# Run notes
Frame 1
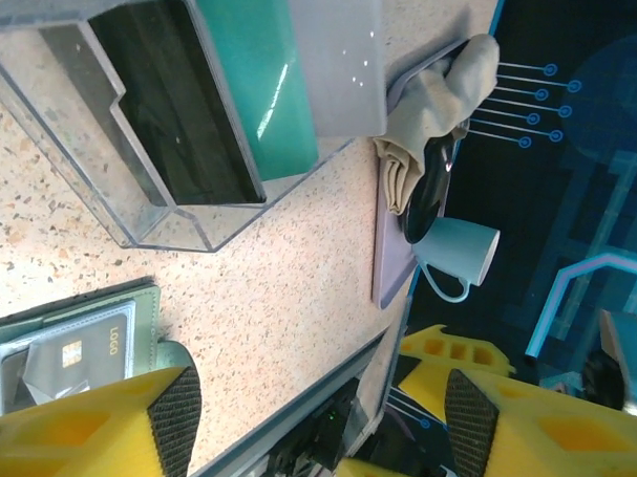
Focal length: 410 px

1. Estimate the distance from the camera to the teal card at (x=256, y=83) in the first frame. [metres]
0.159m
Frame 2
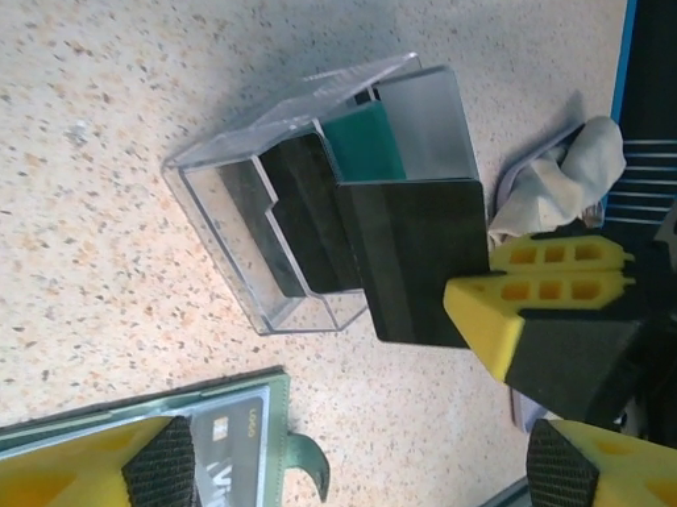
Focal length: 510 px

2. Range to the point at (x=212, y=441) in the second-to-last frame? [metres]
0.321m
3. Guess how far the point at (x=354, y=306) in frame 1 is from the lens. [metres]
0.491m
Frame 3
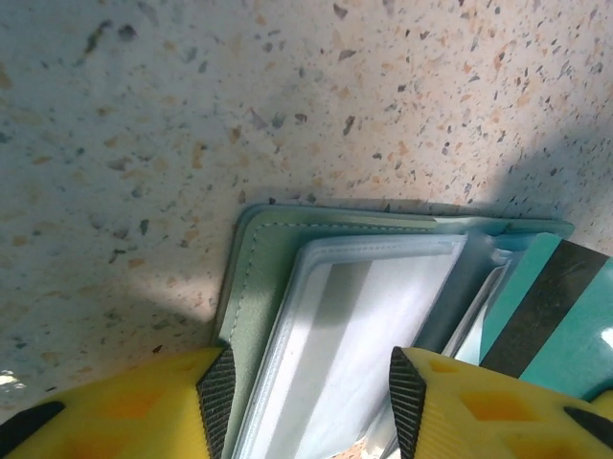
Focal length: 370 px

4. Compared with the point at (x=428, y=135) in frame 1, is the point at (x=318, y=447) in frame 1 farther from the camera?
yes
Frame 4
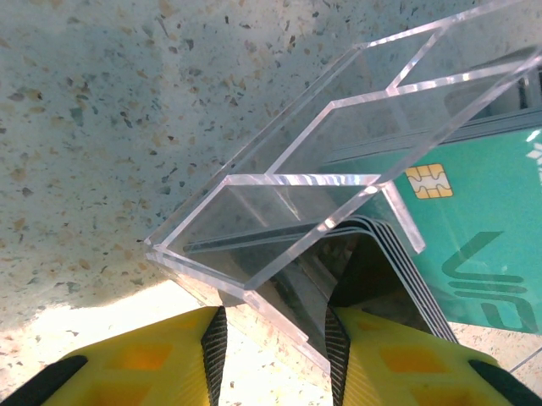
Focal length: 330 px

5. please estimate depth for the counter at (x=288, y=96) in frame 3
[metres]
0.069m
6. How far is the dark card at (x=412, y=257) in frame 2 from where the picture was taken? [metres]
0.201m
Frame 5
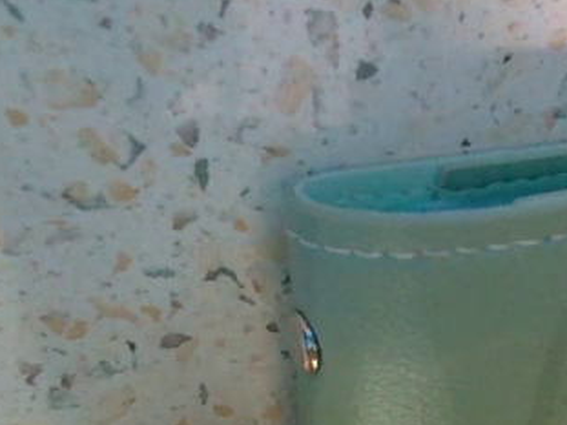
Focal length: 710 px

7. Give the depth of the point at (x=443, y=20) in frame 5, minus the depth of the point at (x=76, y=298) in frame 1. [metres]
-0.110m
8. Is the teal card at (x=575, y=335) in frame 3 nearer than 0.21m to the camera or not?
yes
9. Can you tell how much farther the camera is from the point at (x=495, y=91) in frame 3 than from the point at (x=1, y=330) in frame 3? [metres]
0.036m
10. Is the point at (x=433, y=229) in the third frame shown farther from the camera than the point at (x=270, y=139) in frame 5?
yes
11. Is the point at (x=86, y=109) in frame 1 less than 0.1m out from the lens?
no
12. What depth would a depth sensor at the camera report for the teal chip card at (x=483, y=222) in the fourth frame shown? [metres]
0.080m
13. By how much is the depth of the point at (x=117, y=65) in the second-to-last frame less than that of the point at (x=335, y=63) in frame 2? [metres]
0.216m
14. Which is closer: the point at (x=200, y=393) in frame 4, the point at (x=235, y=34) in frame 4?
the point at (x=200, y=393) in frame 4
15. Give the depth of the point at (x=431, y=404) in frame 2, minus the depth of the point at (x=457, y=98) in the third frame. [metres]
0.328m
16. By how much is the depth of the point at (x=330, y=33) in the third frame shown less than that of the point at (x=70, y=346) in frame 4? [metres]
0.029m
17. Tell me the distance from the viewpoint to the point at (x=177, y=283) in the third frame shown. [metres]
0.077m
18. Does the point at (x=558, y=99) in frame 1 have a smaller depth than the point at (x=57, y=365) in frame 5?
no
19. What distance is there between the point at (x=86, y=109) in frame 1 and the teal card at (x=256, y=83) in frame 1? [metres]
0.069m
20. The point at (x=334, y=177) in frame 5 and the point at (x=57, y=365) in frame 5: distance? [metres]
0.034m
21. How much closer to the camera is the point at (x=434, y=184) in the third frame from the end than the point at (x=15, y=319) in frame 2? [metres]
0.088m
